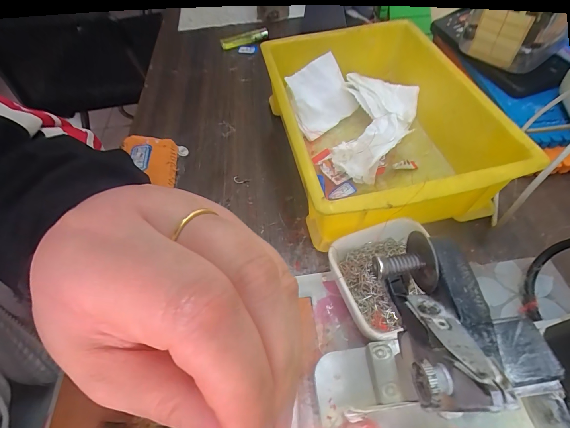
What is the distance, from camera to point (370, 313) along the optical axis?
0.725 feet

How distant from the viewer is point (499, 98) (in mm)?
336

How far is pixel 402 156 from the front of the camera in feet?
1.01

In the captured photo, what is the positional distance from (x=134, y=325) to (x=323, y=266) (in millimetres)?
205

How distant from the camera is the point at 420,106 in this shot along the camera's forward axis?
34.2 centimetres

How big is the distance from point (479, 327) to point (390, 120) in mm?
260

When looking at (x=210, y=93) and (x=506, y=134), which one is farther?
(x=210, y=93)

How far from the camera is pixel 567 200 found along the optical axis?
28.1cm

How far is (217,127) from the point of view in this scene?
0.38 metres

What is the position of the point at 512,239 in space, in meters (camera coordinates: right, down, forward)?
(0.203, 0.023, 0.265)

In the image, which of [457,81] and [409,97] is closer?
[457,81]

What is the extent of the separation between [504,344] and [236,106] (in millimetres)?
456

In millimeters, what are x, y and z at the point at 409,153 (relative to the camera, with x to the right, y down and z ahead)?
(130, -63, 310)

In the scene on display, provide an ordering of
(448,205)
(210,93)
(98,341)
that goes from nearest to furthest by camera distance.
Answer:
(98,341) → (448,205) → (210,93)

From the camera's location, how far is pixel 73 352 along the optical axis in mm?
94

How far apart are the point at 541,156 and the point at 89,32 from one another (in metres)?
0.91

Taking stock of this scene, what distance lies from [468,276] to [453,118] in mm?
247

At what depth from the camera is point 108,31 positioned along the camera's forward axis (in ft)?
2.25

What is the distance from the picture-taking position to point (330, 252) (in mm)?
234

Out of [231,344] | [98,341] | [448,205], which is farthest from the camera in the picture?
[448,205]

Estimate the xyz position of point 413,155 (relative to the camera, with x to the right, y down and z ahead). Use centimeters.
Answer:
(13.6, -6.2, 31.3)

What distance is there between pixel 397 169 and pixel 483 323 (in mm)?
221

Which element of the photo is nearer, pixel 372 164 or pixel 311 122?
pixel 372 164
